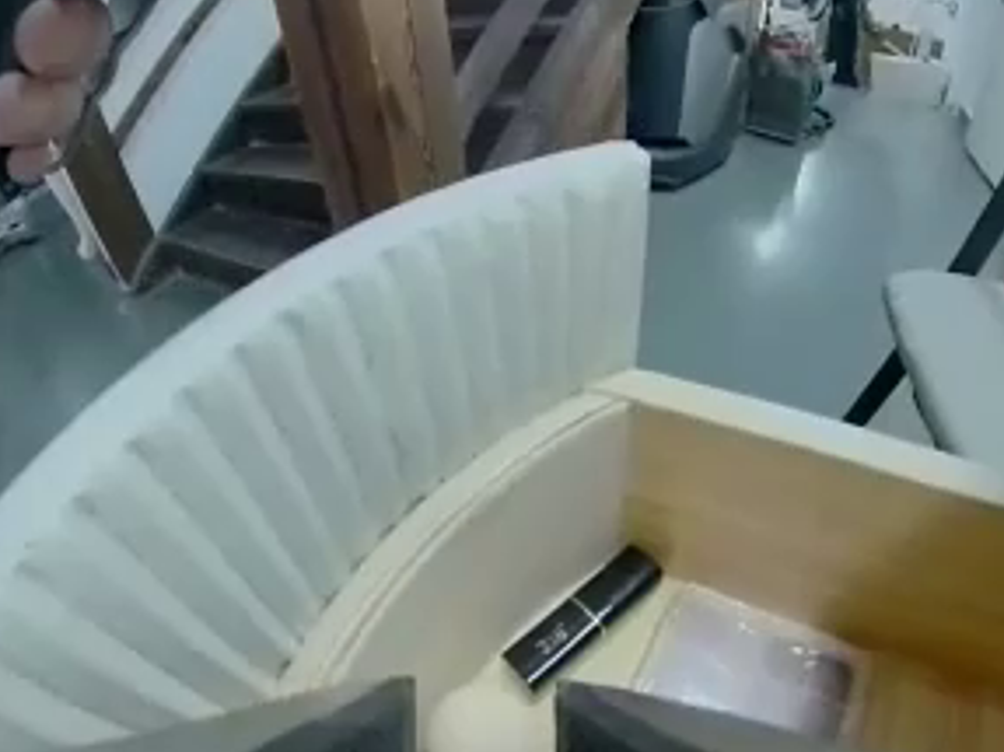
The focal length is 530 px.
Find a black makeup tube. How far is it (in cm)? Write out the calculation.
Pixel: (585, 613)
Edges: (519, 673), (649, 556)
Apparent size = sqrt((649 - 519)**2 + (673 - 556)**2) = 175 px
True size ~ 7.3 cm
Distance from the camera = focal length * true size / apparent size = 530 * 7.3 / 175 = 22.1 cm
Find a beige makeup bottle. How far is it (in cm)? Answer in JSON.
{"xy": [481, 743], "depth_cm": 17.8}
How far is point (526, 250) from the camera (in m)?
0.125
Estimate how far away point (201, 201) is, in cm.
166.2
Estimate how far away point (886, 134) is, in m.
2.211
